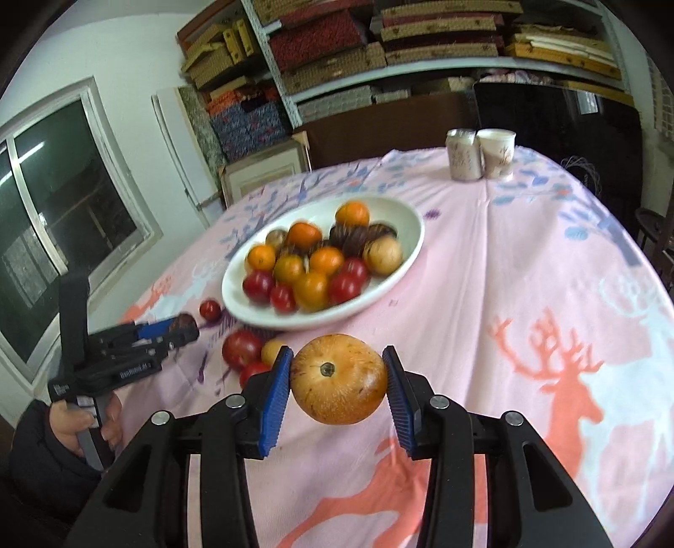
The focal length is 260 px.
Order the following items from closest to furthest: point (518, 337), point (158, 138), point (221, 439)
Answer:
point (221, 439), point (518, 337), point (158, 138)

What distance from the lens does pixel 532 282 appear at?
193mm

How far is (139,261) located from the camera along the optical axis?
1.085 metres

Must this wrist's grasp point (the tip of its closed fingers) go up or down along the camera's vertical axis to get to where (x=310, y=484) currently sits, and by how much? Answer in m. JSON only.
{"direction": "down", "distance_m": 0.094}

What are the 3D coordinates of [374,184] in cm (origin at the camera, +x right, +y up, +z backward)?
(7.4, 21.2, -50.2)

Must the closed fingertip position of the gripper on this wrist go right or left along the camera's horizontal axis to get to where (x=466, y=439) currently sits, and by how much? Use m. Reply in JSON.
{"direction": "right", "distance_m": 0.033}

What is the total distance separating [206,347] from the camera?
27.9 cm

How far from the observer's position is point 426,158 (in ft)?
1.777

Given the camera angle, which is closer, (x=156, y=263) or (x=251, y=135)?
(x=156, y=263)

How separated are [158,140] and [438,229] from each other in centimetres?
160.6

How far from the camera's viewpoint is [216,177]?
148.3 cm

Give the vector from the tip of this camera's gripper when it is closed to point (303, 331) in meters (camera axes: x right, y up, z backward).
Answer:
(-0.036, -0.007, -0.124)

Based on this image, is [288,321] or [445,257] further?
[445,257]

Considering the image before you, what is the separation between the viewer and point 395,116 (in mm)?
1001

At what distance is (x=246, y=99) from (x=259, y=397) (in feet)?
5.917

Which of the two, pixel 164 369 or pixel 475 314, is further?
pixel 164 369

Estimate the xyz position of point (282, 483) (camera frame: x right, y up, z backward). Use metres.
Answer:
(-0.038, -0.135, -0.138)

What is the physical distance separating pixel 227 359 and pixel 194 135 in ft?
5.533

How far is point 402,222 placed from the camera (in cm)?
30.9

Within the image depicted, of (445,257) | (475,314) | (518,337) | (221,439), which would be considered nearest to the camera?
(221,439)

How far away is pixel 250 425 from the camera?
6.7cm

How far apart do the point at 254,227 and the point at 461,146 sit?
0.441 meters

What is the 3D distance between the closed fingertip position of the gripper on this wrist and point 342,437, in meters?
0.072

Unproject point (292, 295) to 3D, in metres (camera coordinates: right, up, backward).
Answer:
(-0.047, -0.008, -0.259)

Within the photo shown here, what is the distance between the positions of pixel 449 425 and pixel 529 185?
0.437 m

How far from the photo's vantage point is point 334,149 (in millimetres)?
1201

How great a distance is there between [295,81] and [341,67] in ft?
0.840
